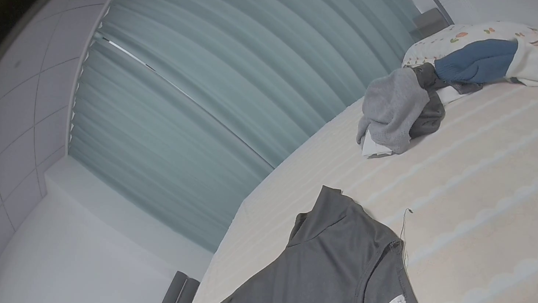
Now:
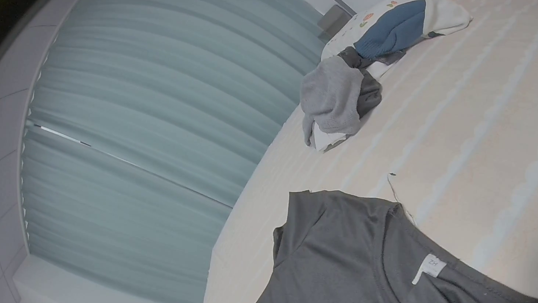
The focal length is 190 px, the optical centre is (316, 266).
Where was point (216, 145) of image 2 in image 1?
[277, 106]
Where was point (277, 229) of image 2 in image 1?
[301, 214]
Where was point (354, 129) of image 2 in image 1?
[401, 149]
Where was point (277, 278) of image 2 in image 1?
[286, 257]
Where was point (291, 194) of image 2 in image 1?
[324, 187]
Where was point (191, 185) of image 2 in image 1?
[241, 135]
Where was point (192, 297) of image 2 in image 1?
[210, 238]
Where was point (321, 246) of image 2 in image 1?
[329, 247]
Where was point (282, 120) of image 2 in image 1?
[348, 102]
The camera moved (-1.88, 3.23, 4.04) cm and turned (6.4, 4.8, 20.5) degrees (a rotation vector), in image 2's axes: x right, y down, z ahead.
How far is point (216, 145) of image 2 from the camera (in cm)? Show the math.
In image 1: (277, 106)
Lens distortion: too large to triangulate
Depth by eye ~ 114.3 cm
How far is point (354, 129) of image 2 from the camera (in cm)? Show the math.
In image 1: (401, 149)
Lens distortion: too large to triangulate
Depth by eye ~ 31.2 cm
